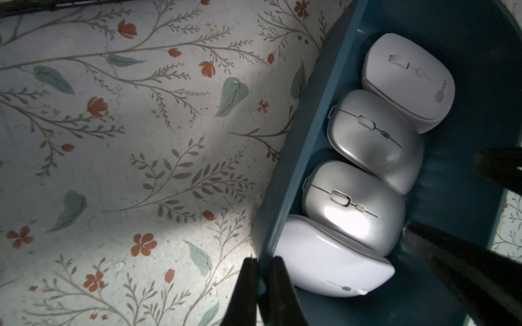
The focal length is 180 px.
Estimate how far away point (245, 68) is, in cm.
14.6
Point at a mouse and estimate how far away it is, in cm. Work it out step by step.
Position in the image: (372, 135)
Edges: (359, 166), (397, 110)
Size in the image = √((397 − 359)² + (166 − 110)²) = 68 px
Physical size ≈ 5.1 cm
Depth = focal length × physical size ÷ size in the image = 180 × 5.1 ÷ 68 = 13.5 cm
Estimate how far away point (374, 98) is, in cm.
13.8
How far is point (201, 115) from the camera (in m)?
0.14
